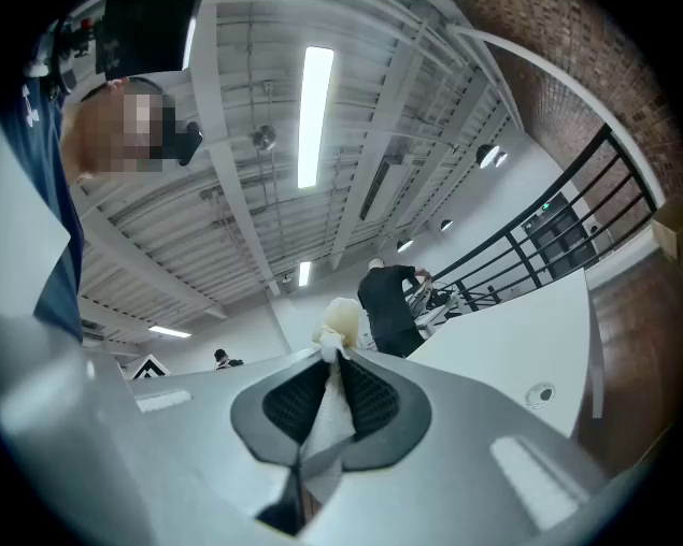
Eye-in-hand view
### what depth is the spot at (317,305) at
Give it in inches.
Approx. 176.6 inches

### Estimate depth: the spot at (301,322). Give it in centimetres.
Approx. 419.7 centimetres

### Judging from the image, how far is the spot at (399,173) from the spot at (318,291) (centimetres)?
Approx. 354.7 centimetres

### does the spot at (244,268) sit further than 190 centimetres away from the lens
Yep

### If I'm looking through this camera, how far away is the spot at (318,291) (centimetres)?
Approx. 463.1 centimetres

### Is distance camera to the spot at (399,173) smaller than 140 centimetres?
Nope

